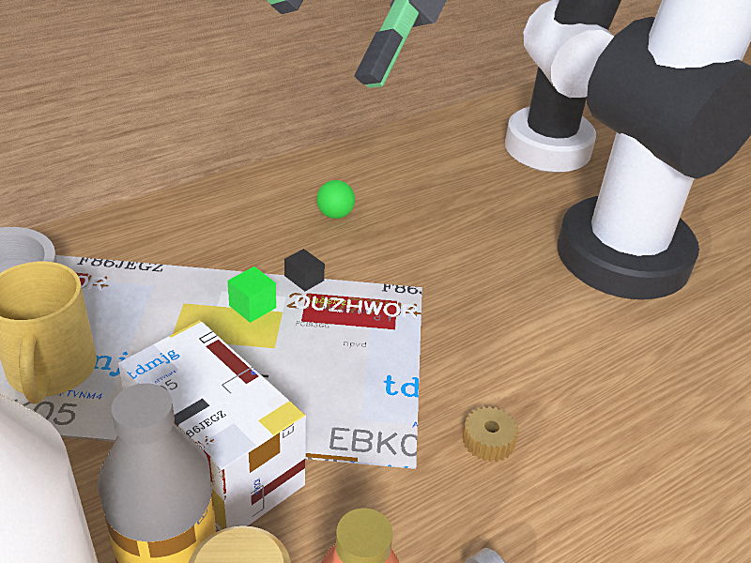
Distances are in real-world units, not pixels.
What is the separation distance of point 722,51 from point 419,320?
13.23 inches

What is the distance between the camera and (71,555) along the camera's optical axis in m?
0.35

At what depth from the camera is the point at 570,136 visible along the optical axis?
0.97 meters

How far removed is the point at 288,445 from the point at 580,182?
1.752 feet

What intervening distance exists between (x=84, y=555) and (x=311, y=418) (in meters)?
0.31

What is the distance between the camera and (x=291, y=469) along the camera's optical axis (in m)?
0.59

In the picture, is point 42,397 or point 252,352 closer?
point 42,397

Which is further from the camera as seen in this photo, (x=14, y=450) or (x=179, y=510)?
(x=179, y=510)

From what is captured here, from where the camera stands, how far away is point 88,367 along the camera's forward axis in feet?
2.24

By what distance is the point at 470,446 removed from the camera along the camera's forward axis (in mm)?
650

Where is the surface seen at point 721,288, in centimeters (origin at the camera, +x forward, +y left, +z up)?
(82.8, -34.0, -0.7)

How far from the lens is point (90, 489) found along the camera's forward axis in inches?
23.95

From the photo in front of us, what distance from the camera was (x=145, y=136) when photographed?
2518mm

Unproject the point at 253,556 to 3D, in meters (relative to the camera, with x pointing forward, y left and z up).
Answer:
(0.427, 0.062, -0.140)

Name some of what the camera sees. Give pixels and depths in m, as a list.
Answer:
- ball [335, 199]: 0.849 m
- cube [252, 294]: 0.731 m

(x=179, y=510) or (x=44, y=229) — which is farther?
(x=44, y=229)

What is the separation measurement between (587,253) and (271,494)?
388 mm

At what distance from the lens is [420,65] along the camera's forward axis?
2991 millimetres
